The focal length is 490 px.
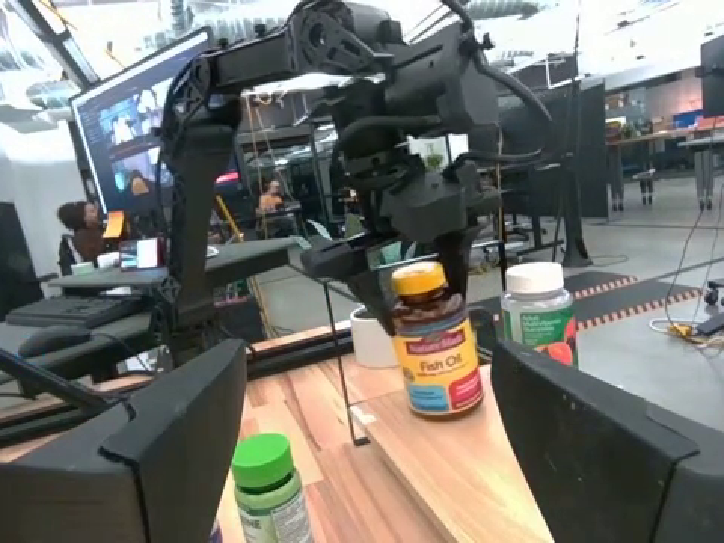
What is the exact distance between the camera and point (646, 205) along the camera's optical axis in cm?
513.4

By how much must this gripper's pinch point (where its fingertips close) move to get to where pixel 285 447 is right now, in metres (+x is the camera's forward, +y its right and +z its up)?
(0.237, -0.058, -0.106)

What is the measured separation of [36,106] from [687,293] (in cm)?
518.8

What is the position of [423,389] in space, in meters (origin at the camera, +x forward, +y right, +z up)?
(0.440, 0.053, -0.105)

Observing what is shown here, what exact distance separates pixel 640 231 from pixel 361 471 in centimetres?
470.6

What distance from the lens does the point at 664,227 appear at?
4.41m

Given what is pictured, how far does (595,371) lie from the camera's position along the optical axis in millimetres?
2378

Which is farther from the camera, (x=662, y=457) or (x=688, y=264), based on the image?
(x=688, y=264)

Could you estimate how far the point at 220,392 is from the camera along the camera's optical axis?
0.277ft

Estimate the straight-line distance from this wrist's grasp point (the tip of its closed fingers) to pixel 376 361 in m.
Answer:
0.62

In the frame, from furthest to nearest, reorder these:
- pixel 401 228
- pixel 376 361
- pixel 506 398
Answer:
1. pixel 376 361
2. pixel 401 228
3. pixel 506 398

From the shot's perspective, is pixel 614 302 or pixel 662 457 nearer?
pixel 662 457

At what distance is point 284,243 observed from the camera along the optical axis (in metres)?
1.26

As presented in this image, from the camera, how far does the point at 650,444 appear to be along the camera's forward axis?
0.07m

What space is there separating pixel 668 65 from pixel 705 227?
1441 millimetres

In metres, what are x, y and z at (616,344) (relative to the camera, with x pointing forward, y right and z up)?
(2.628, 1.316, -0.380)

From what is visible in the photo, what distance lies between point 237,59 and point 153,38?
13.660 ft

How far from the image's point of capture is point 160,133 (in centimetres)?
56.6

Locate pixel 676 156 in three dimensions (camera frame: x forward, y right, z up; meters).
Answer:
(4.611, 2.837, 1.045)

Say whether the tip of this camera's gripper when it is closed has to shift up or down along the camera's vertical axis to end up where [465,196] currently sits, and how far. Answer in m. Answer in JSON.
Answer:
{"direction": "up", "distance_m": 0.076}

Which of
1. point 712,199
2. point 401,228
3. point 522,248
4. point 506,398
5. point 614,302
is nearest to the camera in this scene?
point 506,398

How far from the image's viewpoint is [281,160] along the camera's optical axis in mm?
4560

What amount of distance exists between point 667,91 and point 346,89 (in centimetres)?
506.5

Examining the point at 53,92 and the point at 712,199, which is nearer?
the point at 53,92

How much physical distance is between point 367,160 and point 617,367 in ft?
7.78

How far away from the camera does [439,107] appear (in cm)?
35.4

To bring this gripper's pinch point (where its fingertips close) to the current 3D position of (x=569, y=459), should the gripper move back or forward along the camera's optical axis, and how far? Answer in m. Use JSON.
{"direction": "back", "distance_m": 0.029}
